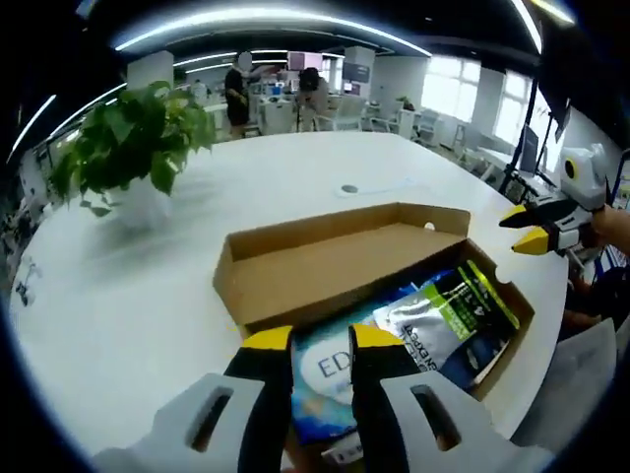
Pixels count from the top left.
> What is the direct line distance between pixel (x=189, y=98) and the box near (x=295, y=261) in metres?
0.41
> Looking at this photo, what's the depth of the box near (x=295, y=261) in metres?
0.25
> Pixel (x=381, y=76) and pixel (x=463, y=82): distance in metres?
2.64
